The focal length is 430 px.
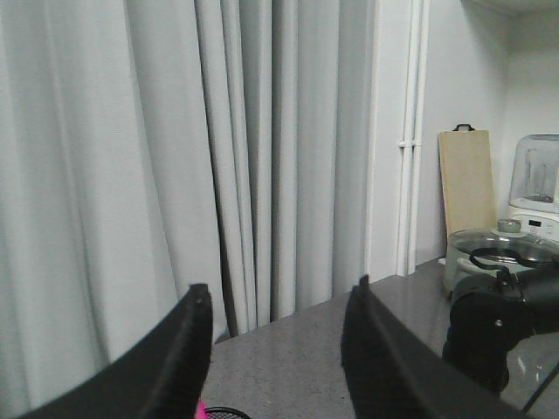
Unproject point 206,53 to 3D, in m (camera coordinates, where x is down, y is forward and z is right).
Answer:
(-0.235, 0.732, -0.124)

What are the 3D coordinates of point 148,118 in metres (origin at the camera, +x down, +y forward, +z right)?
(-0.119, 0.697, -0.212)

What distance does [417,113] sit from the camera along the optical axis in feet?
3.604

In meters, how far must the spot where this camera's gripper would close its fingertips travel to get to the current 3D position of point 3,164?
0.552

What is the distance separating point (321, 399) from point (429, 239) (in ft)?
2.402

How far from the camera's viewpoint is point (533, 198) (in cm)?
121.8

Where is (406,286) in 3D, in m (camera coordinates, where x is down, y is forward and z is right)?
(0.235, 1.072, 0.314)

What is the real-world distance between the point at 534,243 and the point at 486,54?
630 mm

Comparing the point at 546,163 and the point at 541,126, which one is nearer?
the point at 546,163

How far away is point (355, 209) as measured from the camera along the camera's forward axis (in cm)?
104.1

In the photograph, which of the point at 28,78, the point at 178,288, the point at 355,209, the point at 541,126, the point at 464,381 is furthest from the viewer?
the point at 541,126

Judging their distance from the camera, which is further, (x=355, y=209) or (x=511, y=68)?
(x=511, y=68)

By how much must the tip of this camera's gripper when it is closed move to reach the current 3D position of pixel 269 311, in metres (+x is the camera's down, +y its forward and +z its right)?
(0.218, 0.792, -0.022)

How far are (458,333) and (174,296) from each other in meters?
0.486

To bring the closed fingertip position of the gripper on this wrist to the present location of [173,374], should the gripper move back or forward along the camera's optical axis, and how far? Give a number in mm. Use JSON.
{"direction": "back", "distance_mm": 43}

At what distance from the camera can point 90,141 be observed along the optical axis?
622mm

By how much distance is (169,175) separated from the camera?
73.3 cm

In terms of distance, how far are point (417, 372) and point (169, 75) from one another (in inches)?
27.36

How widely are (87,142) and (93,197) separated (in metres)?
0.080

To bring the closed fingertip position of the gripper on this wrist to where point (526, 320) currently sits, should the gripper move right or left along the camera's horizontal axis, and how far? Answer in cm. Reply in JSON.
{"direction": "right", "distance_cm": 20.3}

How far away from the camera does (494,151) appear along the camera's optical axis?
138.9 cm

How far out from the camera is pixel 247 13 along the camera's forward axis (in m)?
0.781

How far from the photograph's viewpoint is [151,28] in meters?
0.675

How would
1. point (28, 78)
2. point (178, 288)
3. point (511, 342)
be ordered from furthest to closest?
point (178, 288) → point (28, 78) → point (511, 342)

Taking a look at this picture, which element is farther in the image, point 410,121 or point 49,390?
point 410,121

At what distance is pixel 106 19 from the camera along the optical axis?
23.54 inches

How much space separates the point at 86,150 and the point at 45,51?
0.143 m
